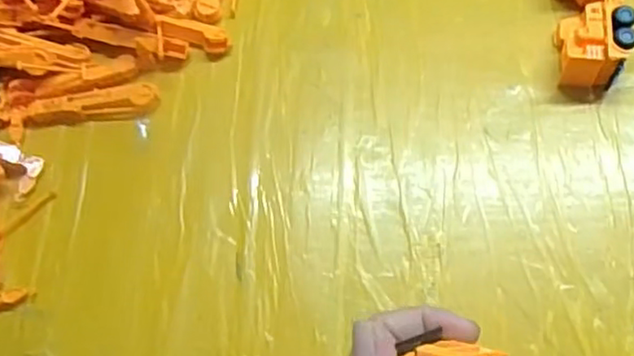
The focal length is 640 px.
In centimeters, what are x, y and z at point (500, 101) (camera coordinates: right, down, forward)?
(12.5, -5.2, 42.2)

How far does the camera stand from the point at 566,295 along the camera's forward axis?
366mm

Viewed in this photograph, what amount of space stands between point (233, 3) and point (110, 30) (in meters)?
0.089

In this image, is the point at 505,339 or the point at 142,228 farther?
the point at 142,228

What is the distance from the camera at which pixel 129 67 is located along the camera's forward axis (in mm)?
453

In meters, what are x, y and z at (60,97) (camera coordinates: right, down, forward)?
(-0.171, -0.054, 0.439)

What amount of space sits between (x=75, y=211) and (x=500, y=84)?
293 millimetres

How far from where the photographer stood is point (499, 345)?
1.177ft

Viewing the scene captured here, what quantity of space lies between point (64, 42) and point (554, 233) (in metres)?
0.355

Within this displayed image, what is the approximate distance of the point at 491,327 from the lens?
364 mm

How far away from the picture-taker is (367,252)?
1.278 feet

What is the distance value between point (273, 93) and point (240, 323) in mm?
158

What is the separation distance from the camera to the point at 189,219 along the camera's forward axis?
1.349 feet

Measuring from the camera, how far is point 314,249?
0.394 meters

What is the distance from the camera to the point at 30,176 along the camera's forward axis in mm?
424

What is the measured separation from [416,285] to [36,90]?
287 millimetres

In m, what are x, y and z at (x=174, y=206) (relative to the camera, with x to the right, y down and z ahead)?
(-0.090, 0.018, 0.416)

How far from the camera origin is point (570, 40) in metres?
0.412

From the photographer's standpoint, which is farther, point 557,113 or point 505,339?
point 557,113

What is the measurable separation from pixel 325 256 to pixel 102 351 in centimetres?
14.0
